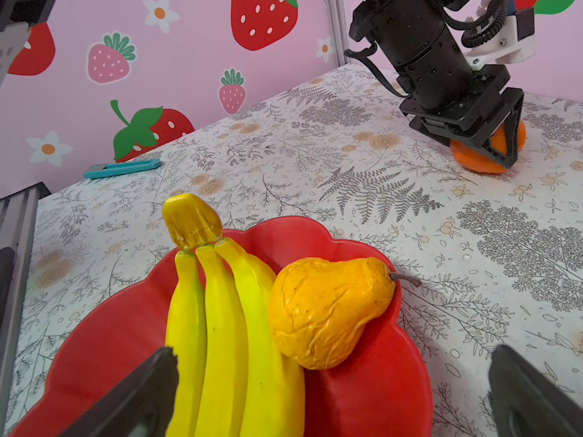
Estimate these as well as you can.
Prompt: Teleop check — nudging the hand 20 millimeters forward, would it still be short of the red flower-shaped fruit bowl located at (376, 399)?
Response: yes

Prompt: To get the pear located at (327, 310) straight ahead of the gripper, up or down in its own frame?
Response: down

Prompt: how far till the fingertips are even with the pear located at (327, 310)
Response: 3.2 inches

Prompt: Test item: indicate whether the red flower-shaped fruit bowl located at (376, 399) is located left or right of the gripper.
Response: right

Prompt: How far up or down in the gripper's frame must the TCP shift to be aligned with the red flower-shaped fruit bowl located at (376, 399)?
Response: down: 4.2 inches

